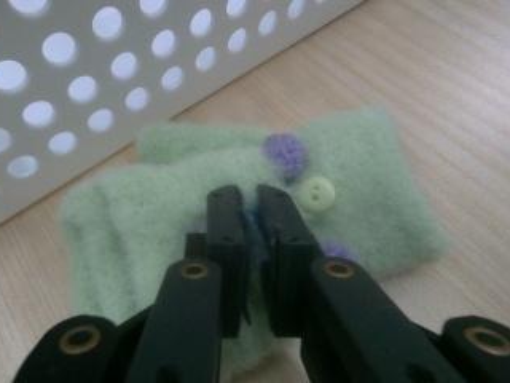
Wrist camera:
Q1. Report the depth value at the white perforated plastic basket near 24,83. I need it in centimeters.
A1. 9.4 cm.

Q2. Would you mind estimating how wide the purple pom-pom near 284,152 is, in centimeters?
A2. 1.4 cm.

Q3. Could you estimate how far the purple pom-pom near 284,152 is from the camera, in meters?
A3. 0.098 m.

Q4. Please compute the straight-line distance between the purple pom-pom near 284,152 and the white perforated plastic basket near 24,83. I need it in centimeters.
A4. 7.4 cm.

